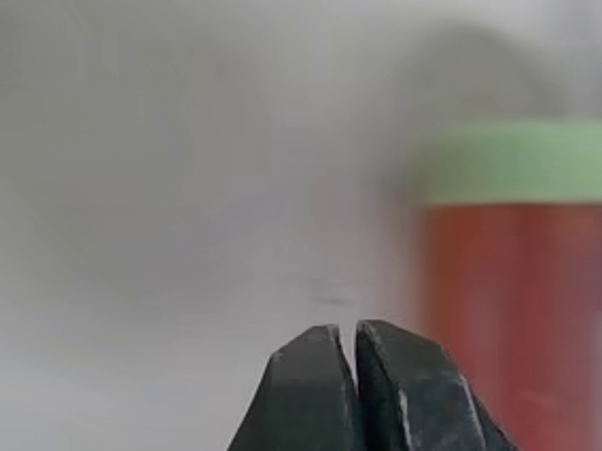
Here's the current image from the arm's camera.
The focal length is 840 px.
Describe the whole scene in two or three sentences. A blurry red object with a light green band across its top is at the right, partly cut off by the edge of the photo. The background is a plain, pale grey surface with soft shadows. Two dark gripper fingers reach in from the bottom, with their tips close together.
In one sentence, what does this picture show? It shows a close-up view past a gripper's dark fingers towards a blurry red object with a light green top, against a pale grey background.
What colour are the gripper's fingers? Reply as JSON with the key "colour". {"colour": "black"}
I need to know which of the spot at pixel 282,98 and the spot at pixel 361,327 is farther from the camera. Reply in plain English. The spot at pixel 282,98 is farther.
